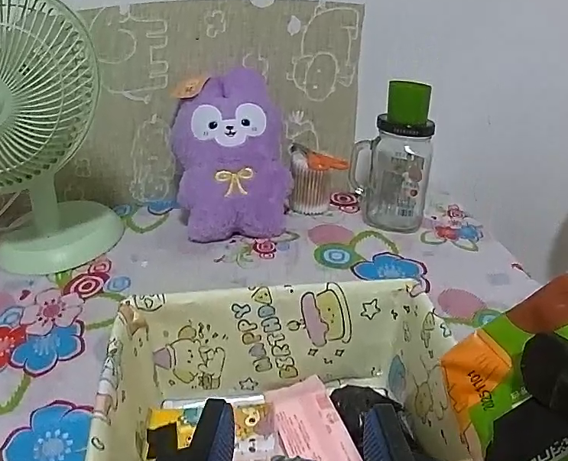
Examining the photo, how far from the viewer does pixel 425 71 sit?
649mm

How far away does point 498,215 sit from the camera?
775mm

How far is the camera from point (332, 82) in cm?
64.0

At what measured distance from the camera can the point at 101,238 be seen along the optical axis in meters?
0.538

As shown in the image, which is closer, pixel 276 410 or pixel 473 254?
pixel 276 410

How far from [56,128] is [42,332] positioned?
19.5 cm

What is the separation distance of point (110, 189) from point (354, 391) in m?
0.499

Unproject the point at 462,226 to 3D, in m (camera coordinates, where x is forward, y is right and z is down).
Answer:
(0.613, 0.243, -0.009)

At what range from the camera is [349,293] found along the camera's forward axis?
0.299 m

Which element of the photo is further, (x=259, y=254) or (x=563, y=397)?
(x=259, y=254)

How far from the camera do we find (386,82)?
0.650m

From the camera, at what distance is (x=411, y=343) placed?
292 mm

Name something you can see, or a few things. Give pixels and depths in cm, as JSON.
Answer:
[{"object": "green lid", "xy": [409, 103], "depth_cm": 52.7}, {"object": "cotton-swab pot", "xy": [310, 186], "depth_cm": 61.2}, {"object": "purple plush toy", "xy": [226, 156], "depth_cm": 54.0}, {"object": "yellow cartoon-print fabric box", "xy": [261, 320], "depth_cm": 29.5}, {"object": "green desk fan", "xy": [1, 118], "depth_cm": 36.9}]

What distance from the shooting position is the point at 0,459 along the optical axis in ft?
0.865

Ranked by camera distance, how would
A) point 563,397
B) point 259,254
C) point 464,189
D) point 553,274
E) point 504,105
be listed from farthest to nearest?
point 553,274
point 464,189
point 504,105
point 259,254
point 563,397

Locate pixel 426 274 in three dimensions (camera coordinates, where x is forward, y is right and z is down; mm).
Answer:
(500, 156, 46)

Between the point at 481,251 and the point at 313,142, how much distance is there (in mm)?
281

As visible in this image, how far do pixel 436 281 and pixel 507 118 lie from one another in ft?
1.249
